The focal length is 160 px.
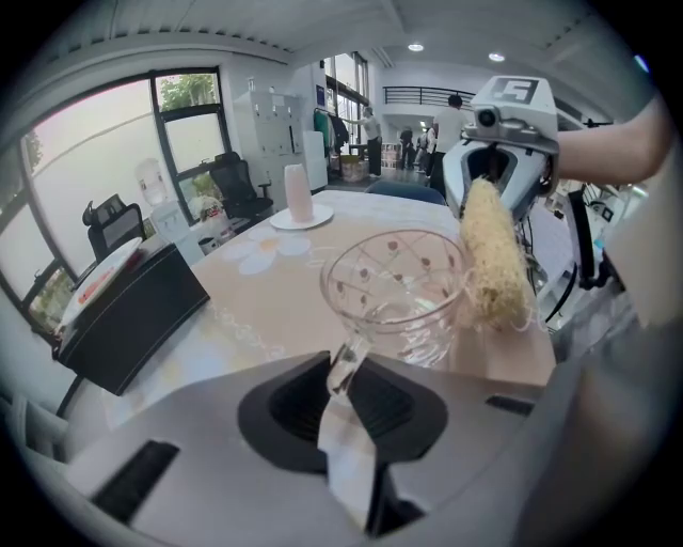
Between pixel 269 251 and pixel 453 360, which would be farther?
pixel 269 251

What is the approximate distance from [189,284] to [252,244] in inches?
6.30

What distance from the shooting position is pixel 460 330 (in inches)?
5.74

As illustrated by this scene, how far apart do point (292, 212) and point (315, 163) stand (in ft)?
8.81

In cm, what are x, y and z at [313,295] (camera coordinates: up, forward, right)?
(-2.9, 19.7, -3.1)

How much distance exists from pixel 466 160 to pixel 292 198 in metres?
0.32

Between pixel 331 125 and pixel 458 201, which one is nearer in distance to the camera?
pixel 458 201

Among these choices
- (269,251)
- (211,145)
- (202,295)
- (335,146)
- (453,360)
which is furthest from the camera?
(335,146)

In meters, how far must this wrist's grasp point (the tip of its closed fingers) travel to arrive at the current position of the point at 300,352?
0.06

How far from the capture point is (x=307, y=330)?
161mm

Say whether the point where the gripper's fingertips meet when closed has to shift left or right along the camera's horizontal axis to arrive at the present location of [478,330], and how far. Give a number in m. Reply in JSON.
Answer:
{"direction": "right", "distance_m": 0.150}

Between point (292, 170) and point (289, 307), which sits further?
point (292, 170)

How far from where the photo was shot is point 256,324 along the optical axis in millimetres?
167

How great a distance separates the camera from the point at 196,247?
1.46 metres

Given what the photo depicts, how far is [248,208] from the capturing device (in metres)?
1.72

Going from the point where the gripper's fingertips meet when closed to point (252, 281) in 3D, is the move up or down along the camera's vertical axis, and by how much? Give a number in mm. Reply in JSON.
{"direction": "up", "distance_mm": 40}

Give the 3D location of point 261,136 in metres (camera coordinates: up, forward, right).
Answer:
(1.680, 1.522, -0.942)

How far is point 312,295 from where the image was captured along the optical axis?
0.20m

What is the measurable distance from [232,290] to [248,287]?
0.03 m

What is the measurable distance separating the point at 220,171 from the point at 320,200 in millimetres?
1952

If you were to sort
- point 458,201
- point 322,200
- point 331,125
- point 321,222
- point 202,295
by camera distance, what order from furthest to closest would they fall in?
1. point 331,125
2. point 322,200
3. point 321,222
4. point 202,295
5. point 458,201

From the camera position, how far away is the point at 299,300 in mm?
192

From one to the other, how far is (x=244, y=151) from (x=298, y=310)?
2.53 meters

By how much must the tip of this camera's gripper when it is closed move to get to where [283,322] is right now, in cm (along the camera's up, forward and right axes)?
(-0.2, 6.0, -6.9)

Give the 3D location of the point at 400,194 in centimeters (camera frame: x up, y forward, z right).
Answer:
(27.5, 51.9, 22.1)

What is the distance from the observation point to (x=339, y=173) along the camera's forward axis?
9.538 feet

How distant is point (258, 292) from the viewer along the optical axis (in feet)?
0.67
